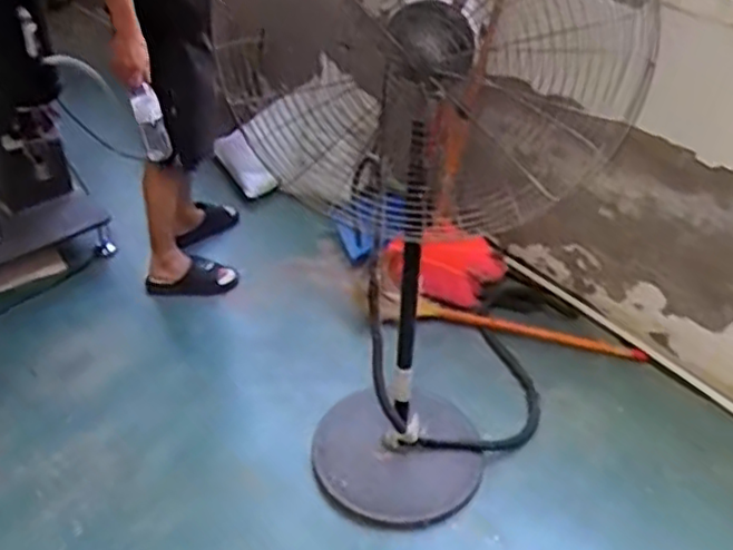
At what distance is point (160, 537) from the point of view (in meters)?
1.675

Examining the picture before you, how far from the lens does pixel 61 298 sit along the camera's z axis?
2364mm

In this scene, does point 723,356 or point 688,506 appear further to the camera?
point 723,356

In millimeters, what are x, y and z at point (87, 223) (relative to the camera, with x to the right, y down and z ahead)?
(-897, -167, 2421)

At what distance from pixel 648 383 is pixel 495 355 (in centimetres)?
41.8

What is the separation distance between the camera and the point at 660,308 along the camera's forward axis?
2.142m

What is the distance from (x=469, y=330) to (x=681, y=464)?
647mm

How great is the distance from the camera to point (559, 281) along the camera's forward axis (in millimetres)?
2366

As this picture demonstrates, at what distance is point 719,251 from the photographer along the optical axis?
75.07 inches

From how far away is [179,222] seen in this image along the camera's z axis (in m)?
2.178

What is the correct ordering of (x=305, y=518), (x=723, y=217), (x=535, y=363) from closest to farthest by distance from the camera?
(x=305, y=518), (x=723, y=217), (x=535, y=363)

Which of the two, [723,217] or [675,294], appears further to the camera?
[675,294]

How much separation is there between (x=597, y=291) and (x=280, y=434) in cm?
105.0

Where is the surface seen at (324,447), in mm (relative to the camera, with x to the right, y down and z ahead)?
(-98, 403, 1761)

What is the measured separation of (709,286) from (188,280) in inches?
59.05

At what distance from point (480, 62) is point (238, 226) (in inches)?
41.73

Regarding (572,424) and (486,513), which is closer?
(486,513)

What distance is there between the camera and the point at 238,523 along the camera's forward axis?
169.9 centimetres

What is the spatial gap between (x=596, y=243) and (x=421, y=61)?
3.957 feet

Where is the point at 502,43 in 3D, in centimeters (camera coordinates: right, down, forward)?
(37.1, -62.8, 204.5)

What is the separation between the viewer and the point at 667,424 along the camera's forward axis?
194.1 centimetres

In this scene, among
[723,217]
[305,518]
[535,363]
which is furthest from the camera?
[535,363]

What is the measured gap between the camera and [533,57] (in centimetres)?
205.5
